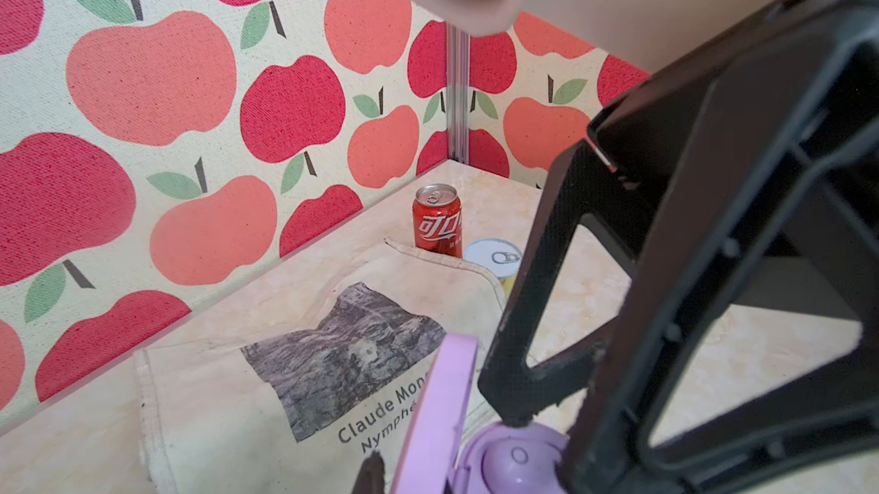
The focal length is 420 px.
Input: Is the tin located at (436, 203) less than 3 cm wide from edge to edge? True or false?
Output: False.
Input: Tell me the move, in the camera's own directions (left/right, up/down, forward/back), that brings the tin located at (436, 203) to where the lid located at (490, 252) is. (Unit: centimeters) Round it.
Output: right: 7; down: 6; back: 0
